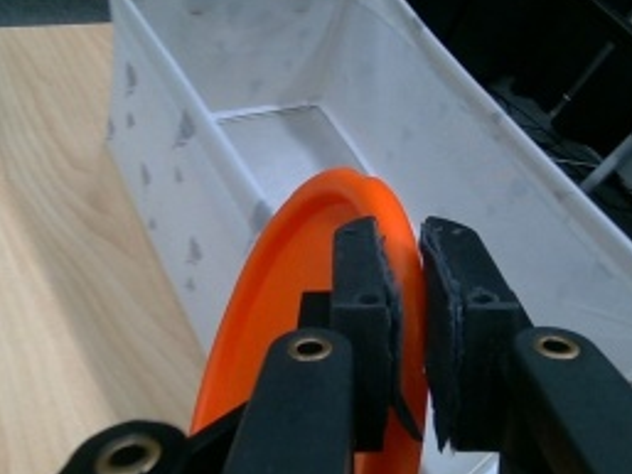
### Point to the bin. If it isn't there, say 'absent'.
(180, 114)

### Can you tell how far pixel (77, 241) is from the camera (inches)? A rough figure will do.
19

